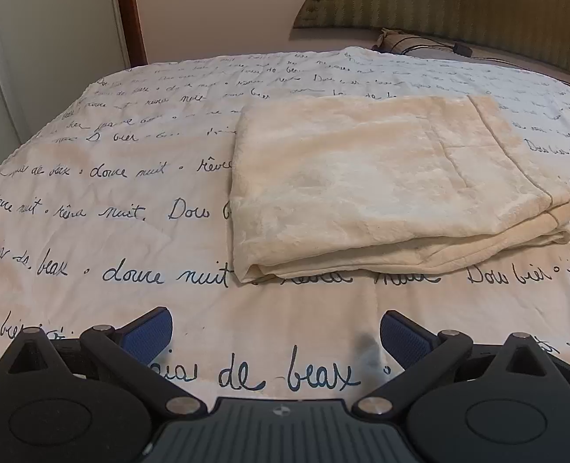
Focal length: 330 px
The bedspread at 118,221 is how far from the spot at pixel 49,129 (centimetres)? I'd say 36.4 cm.
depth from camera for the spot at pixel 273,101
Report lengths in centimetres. It's roughly 31.6 cm from the lens.
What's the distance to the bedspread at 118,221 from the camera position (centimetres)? 24.8 cm from the camera.
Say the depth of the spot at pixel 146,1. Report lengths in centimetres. The spot at pixel 146,1 sits about 115.2 cm away.
